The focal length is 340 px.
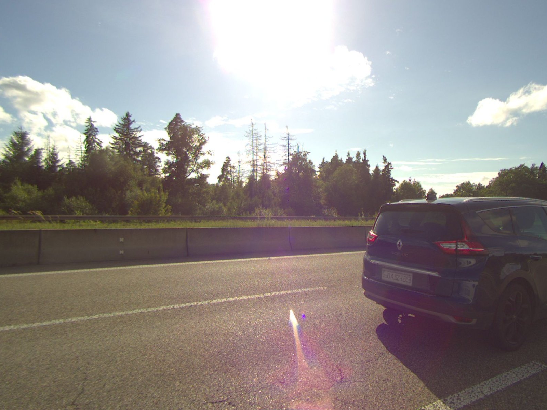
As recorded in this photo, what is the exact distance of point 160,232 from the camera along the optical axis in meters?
9.72

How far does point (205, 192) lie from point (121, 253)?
62.0 m

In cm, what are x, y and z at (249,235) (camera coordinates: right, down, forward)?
(-79, 95, 1098)

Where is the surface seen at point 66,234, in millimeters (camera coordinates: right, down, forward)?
(-5175, 704, 8688)

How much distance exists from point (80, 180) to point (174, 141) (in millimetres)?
17439

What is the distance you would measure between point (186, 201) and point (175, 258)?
172ft

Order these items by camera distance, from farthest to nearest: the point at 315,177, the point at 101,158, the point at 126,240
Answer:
1. the point at 315,177
2. the point at 101,158
3. the point at 126,240

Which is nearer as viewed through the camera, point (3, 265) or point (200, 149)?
point (3, 265)

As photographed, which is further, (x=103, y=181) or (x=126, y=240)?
(x=103, y=181)

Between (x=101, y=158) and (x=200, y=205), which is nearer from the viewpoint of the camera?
(x=101, y=158)

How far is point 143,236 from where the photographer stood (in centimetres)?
950

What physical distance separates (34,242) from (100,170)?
59166 mm

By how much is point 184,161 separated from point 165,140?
5.12 metres

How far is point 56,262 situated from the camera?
27.1ft

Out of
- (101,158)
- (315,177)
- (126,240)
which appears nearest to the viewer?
(126,240)

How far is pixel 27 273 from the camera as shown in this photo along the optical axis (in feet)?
23.1

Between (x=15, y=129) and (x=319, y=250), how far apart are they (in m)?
82.6

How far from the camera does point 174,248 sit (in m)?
9.81

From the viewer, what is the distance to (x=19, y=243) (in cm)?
824

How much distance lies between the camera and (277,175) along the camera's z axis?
261 feet

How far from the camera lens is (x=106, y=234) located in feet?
29.8

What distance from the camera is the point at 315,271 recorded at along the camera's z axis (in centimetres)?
255

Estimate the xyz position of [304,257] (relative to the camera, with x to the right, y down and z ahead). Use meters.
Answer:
(0.25, 0.41, 2.70)
